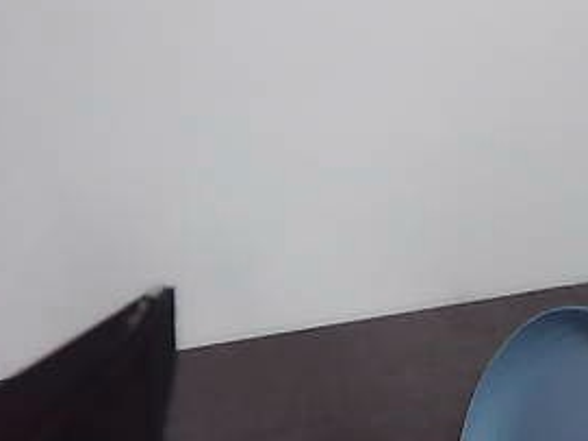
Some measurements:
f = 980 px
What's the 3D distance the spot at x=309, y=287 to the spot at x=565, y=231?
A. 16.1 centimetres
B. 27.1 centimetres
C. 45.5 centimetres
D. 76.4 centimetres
B.
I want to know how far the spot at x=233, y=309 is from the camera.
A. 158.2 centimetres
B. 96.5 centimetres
B.
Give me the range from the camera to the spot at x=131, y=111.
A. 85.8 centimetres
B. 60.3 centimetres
A.
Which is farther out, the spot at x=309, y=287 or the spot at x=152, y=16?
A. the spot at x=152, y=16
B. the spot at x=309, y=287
B.
